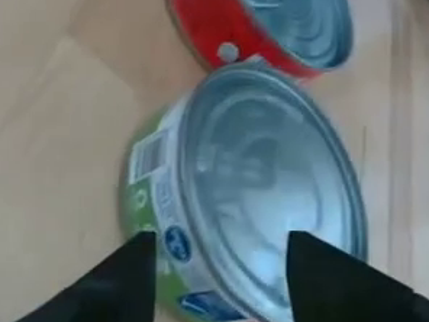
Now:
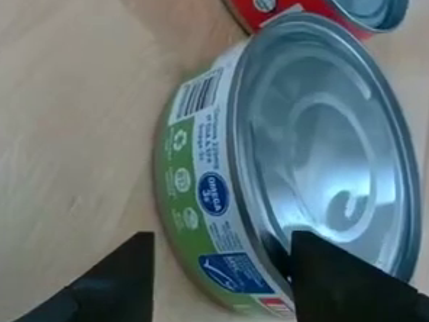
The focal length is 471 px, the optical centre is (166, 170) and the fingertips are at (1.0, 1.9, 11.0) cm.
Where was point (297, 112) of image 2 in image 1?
[242, 150]
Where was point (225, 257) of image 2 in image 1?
[197, 295]
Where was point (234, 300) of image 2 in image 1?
out of view
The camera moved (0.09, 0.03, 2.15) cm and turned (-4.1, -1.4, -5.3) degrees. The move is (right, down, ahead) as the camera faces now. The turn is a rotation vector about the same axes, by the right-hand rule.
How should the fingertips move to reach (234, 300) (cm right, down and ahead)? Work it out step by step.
Same point in image 1: out of view, so can't triangulate
Depth by eye ≈ 12.2 cm
Right of the camera = (x - centre x) × depth / focal length = (234 - 166) × 12.2 / 471 = 1.8 cm
Down from the camera = (y - centre y) × depth / focal length = (300 - 170) × 12.2 / 471 = 3.4 cm
Offset = (right, down, depth) - fingertips = (1.8, 3.4, 12.2) - (1.0, 1.9, 11.0) = (0.8, 1.5, 1.2) cm
Is that point where the fingertips would close? no
